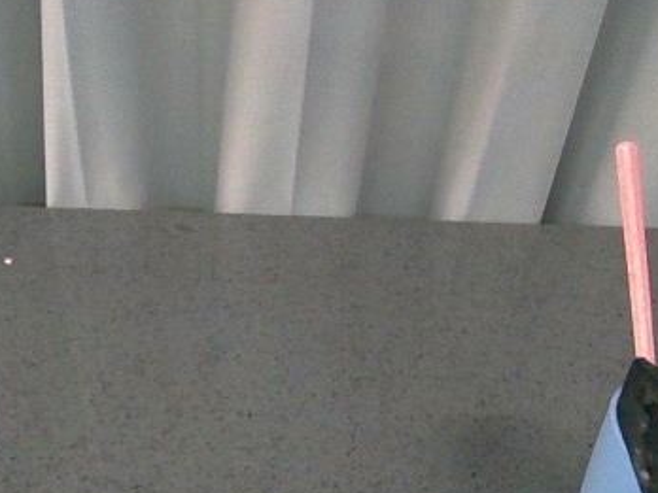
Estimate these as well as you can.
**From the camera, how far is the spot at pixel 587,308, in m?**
The depth is 0.585 meters.

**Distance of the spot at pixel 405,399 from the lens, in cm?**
That's 48.2 centimeters.

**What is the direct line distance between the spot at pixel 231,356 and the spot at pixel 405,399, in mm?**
114 millimeters

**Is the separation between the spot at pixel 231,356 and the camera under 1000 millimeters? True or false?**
True.

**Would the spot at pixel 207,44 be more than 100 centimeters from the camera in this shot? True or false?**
False.

